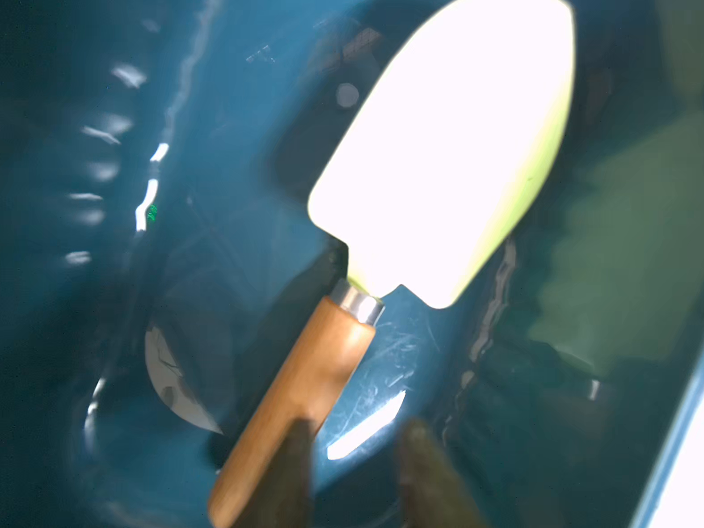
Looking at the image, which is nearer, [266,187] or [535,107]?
[535,107]

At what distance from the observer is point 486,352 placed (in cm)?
12.0

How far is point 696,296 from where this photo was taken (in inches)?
2.73

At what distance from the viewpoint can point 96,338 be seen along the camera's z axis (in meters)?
0.102

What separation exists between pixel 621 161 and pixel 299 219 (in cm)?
10.9

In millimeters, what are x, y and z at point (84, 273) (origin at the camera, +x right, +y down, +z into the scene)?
(-81, 3, 93)

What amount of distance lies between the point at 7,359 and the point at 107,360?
0.033 metres

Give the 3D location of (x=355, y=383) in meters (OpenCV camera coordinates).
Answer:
(0.002, 0.046, 0.125)

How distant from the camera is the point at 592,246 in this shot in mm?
95

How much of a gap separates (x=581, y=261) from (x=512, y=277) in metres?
0.026

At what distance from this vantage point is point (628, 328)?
0.264ft

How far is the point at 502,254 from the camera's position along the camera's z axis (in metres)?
0.124

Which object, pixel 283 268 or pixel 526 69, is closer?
pixel 526 69

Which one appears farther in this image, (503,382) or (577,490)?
(503,382)

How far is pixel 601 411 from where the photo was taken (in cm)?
8.1

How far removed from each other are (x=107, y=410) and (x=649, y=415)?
0.166 meters

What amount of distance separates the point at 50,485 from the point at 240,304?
7.6 centimetres

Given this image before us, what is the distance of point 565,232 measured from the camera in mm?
105

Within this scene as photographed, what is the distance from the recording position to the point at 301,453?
0.077 meters

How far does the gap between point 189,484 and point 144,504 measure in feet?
0.053

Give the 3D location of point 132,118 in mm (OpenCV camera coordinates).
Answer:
(-67, -42, 93)
